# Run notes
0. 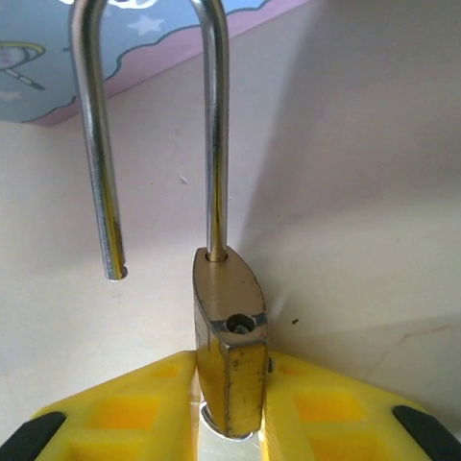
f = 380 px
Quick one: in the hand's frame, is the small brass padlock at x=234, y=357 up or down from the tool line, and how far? up 0.9 inches
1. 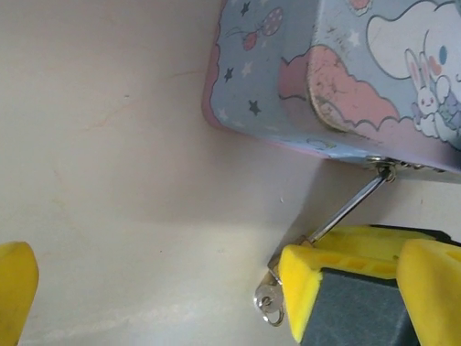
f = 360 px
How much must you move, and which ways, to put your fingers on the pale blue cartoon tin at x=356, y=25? right 1.9 inches, up 1.9 inches and forward 2.2 inches
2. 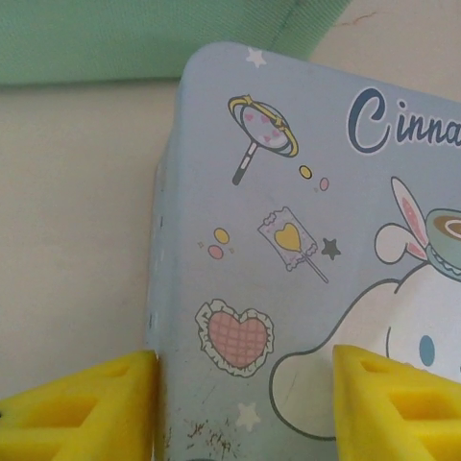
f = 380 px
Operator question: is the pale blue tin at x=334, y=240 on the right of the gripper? yes
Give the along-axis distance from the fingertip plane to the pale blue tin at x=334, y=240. 0.9 inches
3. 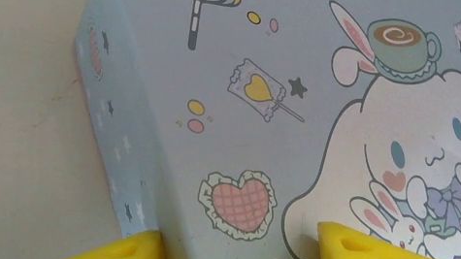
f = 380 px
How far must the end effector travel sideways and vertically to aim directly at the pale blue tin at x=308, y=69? right 0.7 inches and up 1.4 inches
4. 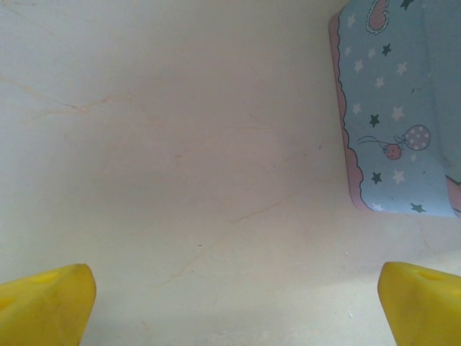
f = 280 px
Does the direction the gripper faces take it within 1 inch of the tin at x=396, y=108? no
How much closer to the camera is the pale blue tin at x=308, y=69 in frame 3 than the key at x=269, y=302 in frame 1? 3.5 inches
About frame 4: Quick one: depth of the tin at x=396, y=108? 5.2 inches
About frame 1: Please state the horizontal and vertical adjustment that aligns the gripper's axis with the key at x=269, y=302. right 1.2 inches and down 3.9 inches
